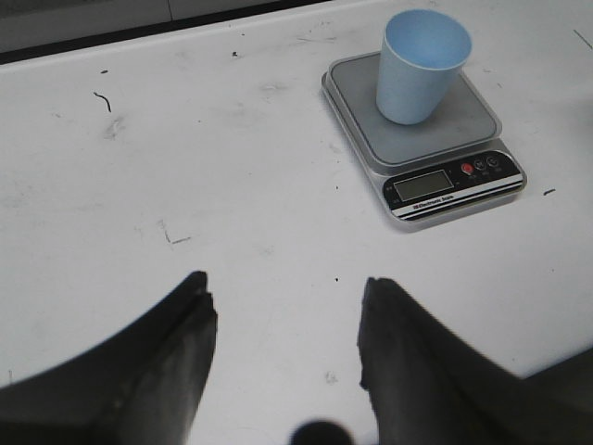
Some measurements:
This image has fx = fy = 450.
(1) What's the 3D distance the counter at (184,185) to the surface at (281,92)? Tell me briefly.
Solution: The distance is about 0.158 metres.
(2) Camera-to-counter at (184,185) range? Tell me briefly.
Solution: Approximately 0.440 metres.
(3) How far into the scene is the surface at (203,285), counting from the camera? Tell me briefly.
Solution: That's 0.110 metres.
